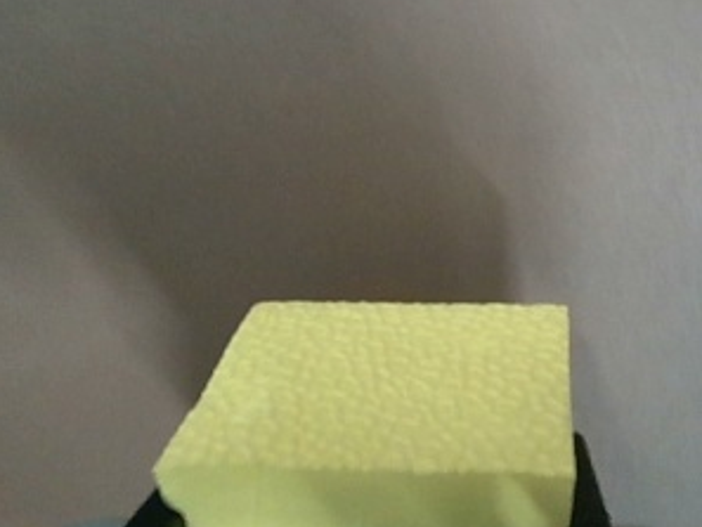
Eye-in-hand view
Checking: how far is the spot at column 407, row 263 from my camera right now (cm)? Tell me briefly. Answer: It's about 20.0cm away.
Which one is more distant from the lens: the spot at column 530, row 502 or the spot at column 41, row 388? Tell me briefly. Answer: The spot at column 41, row 388 is farther.
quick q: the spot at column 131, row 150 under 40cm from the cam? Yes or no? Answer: Yes
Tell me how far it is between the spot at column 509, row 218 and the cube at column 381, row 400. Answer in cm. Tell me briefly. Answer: I'd say 6.8cm.
